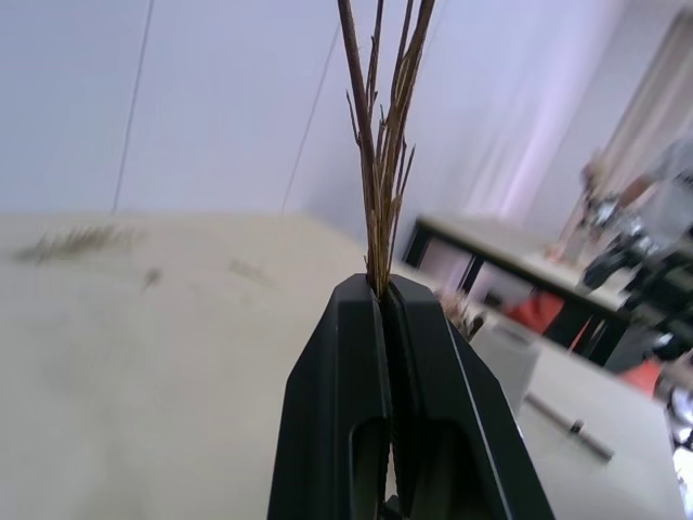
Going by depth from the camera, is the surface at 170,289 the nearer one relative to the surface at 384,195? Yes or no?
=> no
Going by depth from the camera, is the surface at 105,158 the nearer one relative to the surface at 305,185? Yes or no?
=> yes
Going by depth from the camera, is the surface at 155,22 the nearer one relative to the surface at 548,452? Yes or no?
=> no
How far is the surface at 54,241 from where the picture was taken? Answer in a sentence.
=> Looking through the camera, the surface at 54,241 is about 477 millimeters away.
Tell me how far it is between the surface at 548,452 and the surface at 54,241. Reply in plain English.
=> Straight-line distance, the surface at 548,452 to the surface at 54,241: 576 millimeters.
